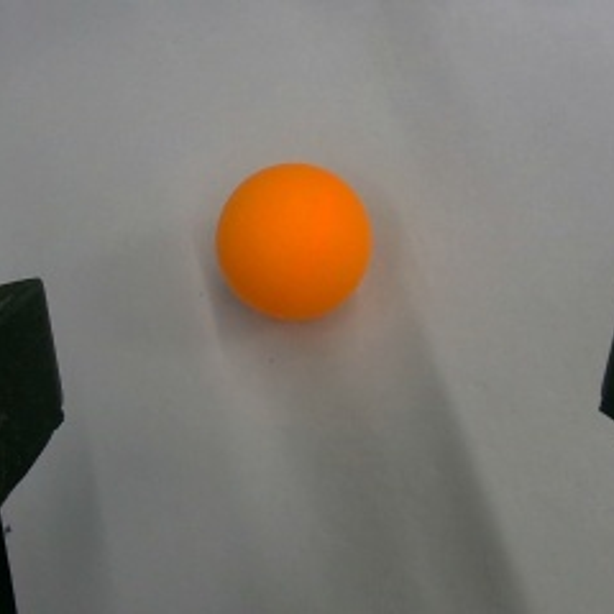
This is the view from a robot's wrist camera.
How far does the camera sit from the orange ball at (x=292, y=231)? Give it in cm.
approx. 13.1 cm
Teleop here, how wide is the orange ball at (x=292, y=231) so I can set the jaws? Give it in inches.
approx. 1.5 in
